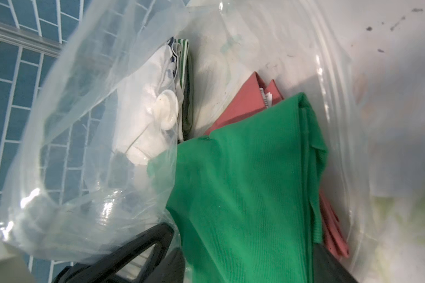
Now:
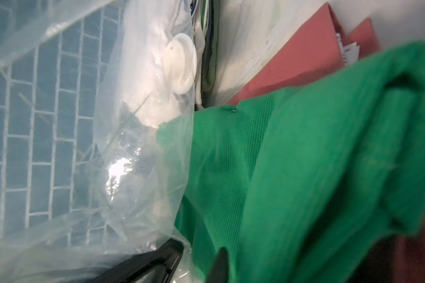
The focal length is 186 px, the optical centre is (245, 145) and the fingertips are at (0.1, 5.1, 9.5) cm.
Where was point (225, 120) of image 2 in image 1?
[202, 144]
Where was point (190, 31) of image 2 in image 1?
[173, 89]
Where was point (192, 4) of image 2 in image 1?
[173, 72]
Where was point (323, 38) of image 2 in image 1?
[254, 90]
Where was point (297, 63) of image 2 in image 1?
[241, 104]
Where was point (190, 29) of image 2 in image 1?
[173, 88]
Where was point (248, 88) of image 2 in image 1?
[217, 123]
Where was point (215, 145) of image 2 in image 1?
[194, 162]
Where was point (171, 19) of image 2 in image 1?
[159, 83]
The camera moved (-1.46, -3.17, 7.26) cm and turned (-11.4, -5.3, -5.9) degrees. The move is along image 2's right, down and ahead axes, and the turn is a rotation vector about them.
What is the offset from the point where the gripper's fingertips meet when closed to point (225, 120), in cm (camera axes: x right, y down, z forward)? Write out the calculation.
In image 1: (202, 144)
Lens distortion: small, but non-square pixels can throw off triangulation
Depth ≈ 14.1 cm
Right of the camera = (x - centre x) · depth / focal length = (225 - 245) · 14.1 / 186 = -1.5 cm
Down from the camera = (y - centre y) · depth / focal length = (120 - 145) · 14.1 / 186 = -1.9 cm
Offset = (right, down, depth) - fingertips = (-1.5, -1.9, 14.1) - (0.1, 5.1, 9.5) = (-1.6, -7.0, 4.6) cm
Between the fingers? no
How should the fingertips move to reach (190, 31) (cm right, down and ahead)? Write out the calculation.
In image 1: (173, 89)
Lens distortion: small, but non-square pixels can throw off triangulation
Depth ≈ 18.2 cm
Right of the camera ≈ -5.4 cm
Down from the camera ≈ -10.5 cm
Offset = (right, down, depth) - fingertips = (-5.4, -10.5, 18.2) - (0.1, 5.1, 9.5) = (-5.5, -15.6, 8.7) cm
Between the fingers? no
